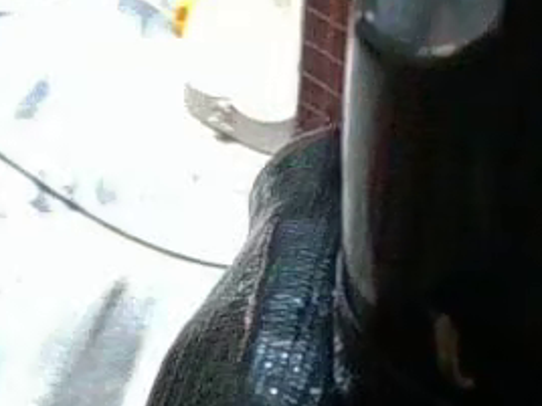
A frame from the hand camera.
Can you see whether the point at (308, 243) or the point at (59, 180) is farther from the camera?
the point at (59, 180)
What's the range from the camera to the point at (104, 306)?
1130 millimeters
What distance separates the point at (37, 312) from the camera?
1125 millimeters
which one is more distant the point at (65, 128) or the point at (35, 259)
the point at (65, 128)
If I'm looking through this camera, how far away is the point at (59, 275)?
1166 millimeters
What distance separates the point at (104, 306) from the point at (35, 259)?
130 millimeters
